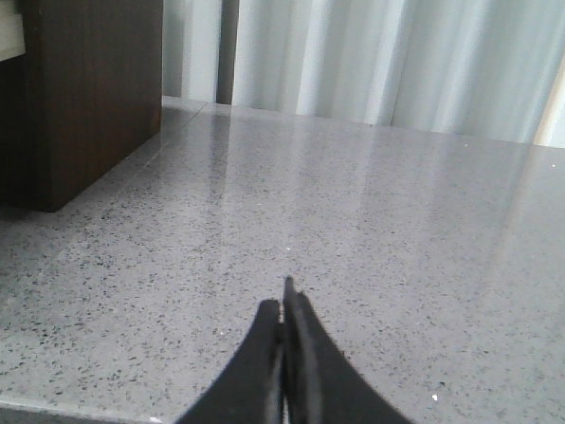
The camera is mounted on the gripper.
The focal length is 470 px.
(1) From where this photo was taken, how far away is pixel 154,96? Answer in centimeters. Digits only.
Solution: 53.0
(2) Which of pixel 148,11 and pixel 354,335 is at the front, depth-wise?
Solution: pixel 354,335
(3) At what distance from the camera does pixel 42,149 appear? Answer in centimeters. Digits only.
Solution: 32.6
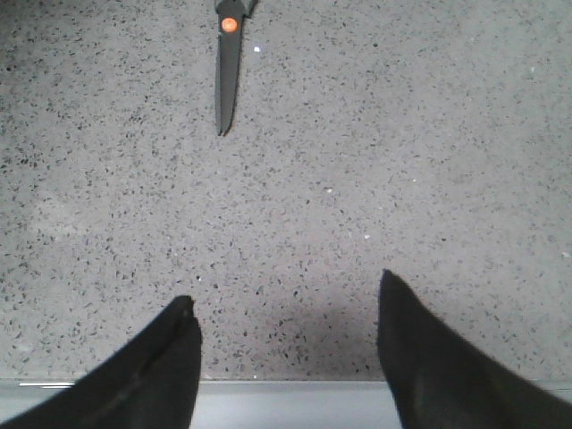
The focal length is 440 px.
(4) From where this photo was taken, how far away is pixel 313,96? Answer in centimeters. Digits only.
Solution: 28.4
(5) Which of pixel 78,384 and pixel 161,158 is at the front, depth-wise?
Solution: pixel 78,384
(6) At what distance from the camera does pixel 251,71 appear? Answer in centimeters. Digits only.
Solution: 28.6
